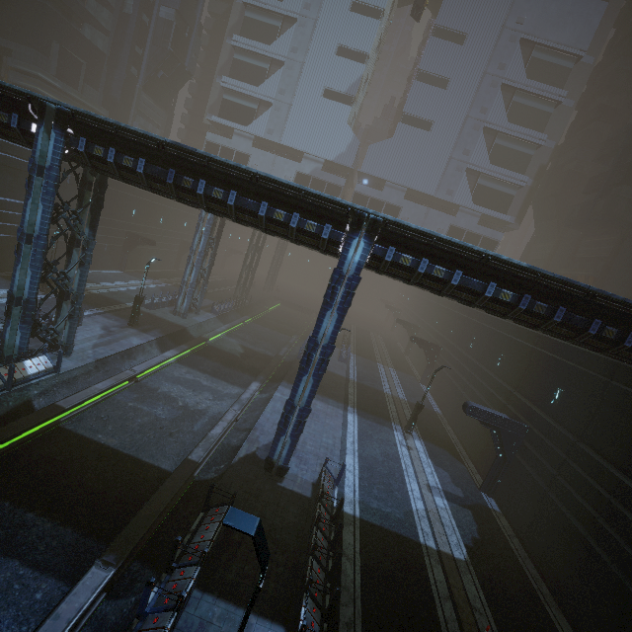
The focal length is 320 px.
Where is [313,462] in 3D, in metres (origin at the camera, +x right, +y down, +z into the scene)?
(-0.13, 7.53, 16.23)

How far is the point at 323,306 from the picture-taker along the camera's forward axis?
13.0 m

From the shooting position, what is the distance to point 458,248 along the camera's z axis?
508 inches

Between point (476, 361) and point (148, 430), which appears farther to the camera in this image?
point (476, 361)

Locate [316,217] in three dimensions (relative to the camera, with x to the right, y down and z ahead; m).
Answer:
(0.02, -3.90, 12.54)

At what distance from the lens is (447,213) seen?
170 ft

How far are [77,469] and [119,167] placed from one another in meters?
12.4

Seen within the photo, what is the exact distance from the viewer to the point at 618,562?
11281mm

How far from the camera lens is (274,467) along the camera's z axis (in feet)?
46.9

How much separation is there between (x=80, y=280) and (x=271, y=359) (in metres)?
17.2

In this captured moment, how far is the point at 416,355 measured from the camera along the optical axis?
148 feet

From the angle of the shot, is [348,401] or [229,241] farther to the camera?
[229,241]

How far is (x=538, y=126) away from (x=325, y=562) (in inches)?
2363

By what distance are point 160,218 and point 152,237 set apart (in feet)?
9.36

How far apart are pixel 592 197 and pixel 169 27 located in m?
61.6

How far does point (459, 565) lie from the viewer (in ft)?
43.1

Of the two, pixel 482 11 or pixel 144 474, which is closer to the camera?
pixel 144 474

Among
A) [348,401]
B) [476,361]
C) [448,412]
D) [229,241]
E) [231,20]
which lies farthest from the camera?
[229,241]

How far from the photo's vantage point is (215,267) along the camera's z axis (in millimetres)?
65938

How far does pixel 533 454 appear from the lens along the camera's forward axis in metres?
16.9

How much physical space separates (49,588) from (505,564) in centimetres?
1702

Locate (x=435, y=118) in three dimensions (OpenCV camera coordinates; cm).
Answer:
(1788, -2951, 4709)

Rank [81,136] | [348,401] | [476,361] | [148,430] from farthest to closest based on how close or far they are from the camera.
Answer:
[476,361]
[348,401]
[148,430]
[81,136]
